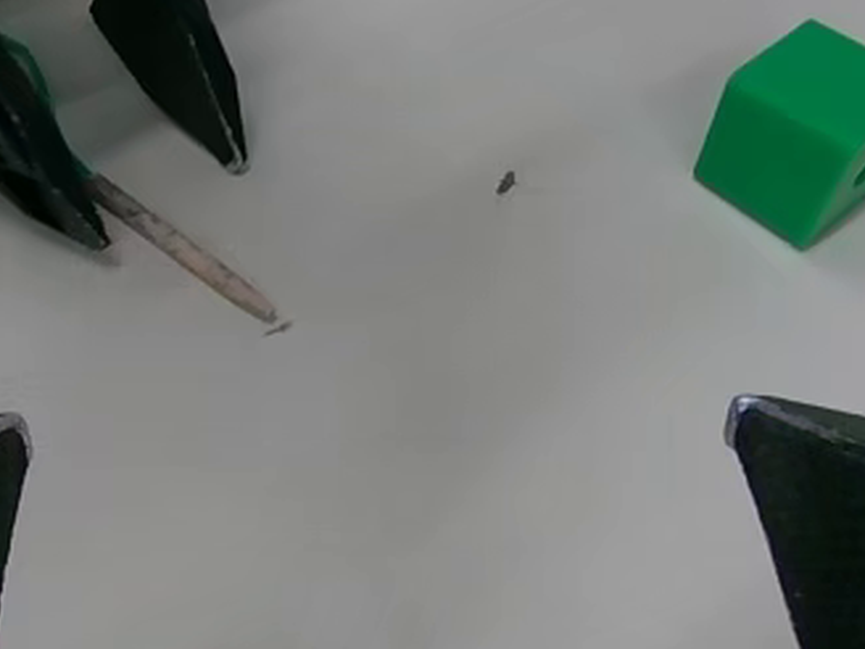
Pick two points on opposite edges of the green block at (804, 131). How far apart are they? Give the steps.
True size ≈ 3.9 cm
Opposite edges: (753, 220), (857, 42)
Size in pixels = √((857 - 753)² + (220 - 42)²) = 206 px
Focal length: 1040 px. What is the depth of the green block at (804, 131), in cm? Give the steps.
Distance = focal length · true size / size in pixels = 1040 · 3.9 / 206 = 19.7 cm
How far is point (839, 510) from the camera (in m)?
0.08
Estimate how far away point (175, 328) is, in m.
0.20
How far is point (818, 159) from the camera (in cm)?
19.3
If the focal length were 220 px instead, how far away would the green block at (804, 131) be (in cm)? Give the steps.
Distance = focal length · true size / size in pixels = 220 · 3.9 / 206 = 4.2 cm
